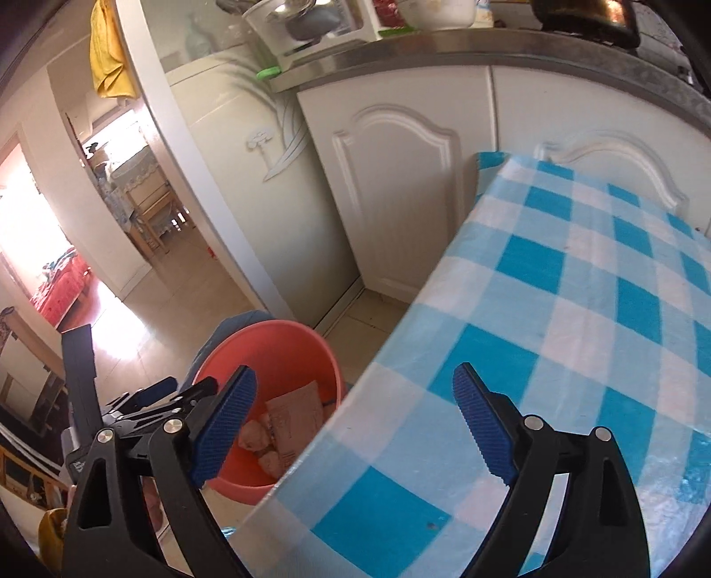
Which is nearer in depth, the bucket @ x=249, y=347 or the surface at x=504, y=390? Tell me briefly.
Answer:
The surface at x=504, y=390.
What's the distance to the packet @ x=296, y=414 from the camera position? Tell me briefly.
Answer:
About 14.8 inches from the camera.
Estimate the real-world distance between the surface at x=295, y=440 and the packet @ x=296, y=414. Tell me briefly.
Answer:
Best guess: 1.7 inches.
